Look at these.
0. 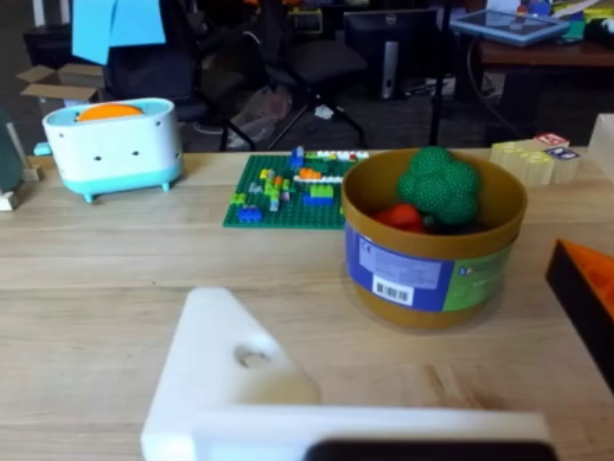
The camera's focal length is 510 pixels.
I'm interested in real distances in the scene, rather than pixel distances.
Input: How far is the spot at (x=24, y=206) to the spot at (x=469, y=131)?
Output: 240 cm
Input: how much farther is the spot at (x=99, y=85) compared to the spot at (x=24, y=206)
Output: Approximately 207 cm.
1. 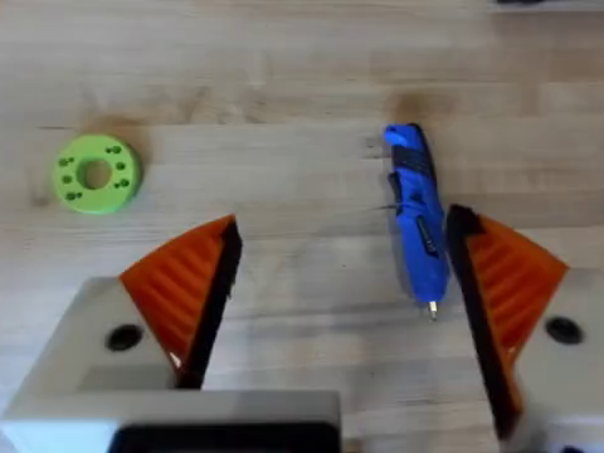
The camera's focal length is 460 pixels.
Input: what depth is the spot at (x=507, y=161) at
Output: About 58 cm.
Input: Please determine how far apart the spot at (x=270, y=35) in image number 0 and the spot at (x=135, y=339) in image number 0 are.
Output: Just about 230 cm.
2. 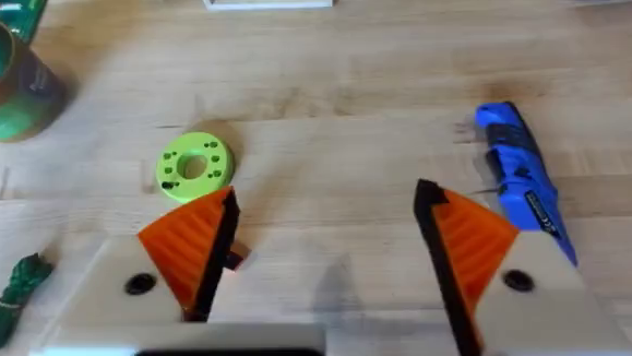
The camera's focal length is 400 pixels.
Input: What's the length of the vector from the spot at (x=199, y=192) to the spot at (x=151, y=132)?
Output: Best guess: 13 cm.
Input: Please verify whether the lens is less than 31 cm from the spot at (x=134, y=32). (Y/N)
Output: N.
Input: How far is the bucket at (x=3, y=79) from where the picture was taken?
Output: The depth is 46 cm.
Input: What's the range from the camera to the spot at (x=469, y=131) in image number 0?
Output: It's about 263 cm away.
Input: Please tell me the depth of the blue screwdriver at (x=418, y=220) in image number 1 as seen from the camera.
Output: 51 cm, roughly.
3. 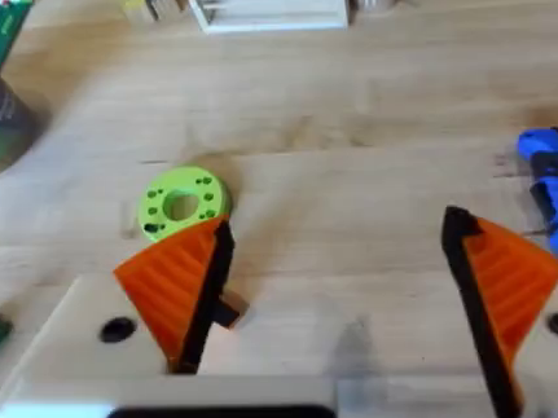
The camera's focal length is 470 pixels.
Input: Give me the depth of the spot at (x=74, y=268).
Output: Somewhere near 51 cm.
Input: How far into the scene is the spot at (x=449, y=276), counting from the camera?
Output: Around 42 cm.
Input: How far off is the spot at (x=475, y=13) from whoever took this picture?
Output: That's 54 cm.
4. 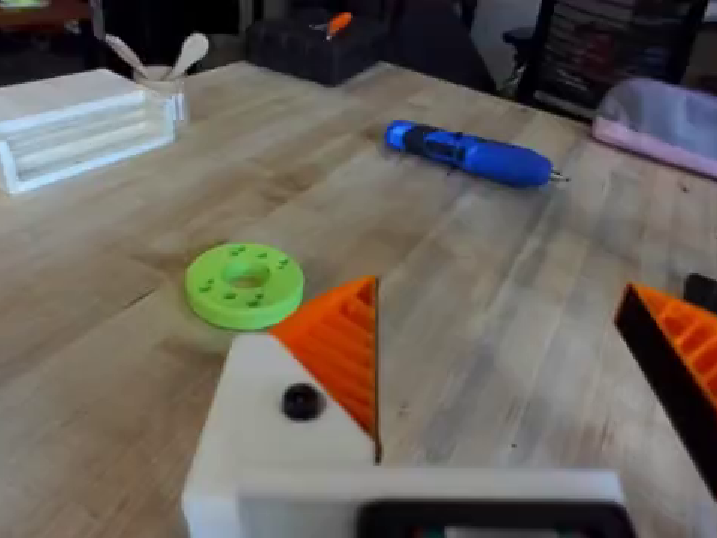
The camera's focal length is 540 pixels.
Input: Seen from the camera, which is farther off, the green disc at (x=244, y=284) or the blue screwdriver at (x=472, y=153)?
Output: The blue screwdriver lies farther out.
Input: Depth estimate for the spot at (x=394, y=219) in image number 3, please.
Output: It's roughly 45 cm from the lens.
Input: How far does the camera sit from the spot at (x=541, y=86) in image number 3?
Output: The spot at (x=541, y=86) in image number 3 sits about 48 cm away.
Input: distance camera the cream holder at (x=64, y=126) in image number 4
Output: Around 56 cm.
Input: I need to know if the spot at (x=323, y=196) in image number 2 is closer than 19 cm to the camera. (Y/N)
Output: N.
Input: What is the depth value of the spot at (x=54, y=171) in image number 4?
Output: About 54 cm from the camera.
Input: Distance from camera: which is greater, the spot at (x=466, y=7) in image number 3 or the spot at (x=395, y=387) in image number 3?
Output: The spot at (x=466, y=7) in image number 3 is the farther one.
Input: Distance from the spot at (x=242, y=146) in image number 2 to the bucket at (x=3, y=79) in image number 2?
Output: I get 28 cm.
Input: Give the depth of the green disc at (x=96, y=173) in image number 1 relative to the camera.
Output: I'd estimate 54 cm.
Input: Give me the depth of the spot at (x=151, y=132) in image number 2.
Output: Roughly 53 cm from the viewpoint.
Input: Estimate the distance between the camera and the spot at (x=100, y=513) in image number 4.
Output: 29 cm.
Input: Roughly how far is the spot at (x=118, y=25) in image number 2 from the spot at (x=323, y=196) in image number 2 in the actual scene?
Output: That's roughly 42 cm.
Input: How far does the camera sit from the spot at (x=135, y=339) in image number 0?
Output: I'd say 41 cm.
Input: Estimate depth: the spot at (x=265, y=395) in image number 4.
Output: Maybe 11 cm.
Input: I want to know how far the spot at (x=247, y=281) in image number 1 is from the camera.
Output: 54 cm or so.
